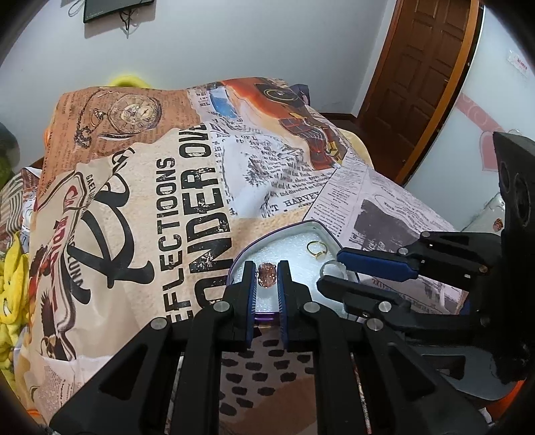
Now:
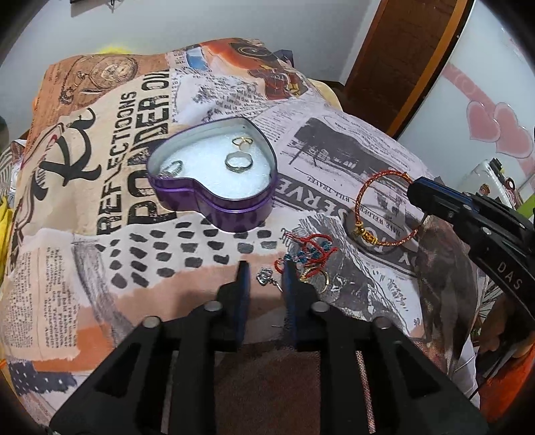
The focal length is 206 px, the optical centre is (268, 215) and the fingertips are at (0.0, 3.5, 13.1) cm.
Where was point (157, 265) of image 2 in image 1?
[258, 386]
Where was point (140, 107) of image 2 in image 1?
[184, 182]
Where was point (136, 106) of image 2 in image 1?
[178, 181]
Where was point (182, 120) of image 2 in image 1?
[242, 212]
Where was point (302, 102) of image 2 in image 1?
[348, 174]
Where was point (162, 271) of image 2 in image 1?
[263, 390]
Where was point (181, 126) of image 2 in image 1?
[243, 221]
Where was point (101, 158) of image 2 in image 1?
[149, 252]
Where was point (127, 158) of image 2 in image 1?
[188, 263]
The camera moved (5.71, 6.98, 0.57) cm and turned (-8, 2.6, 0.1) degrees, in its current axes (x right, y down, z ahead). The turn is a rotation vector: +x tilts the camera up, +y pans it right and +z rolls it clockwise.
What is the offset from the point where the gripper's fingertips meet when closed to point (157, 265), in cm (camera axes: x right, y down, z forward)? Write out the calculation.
Same point in image 1: (258, 386)
Lens distortion: too large to triangulate
Estimated depth ≈ 11.4 cm
Right of the camera ≈ -7.0 cm
Down from the camera ≈ 3.2 cm
From the fingertips = (right, down, depth) - fingertips = (-7.0, 3.2, 11.4) - (0.0, 3.5, 13.1) = (-7.0, -0.3, -1.7) cm
If I closed now, would that point be between the fingertips? no
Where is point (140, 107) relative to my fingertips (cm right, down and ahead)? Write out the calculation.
Same point in image 1: (184, 182)
Lens distortion: too large to triangulate
Estimated depth ≈ 19.2 cm
Right of the camera ≈ -15.7 cm
Down from the camera ≈ -13.4 cm
From the fingertips = (right, down, depth) - fingertips = (-15.7, -13.4, 19.2) - (0.0, 3.5, 13.1) = (-15.7, -16.9, 6.1) cm
If I closed now, would that point be between the fingertips? no
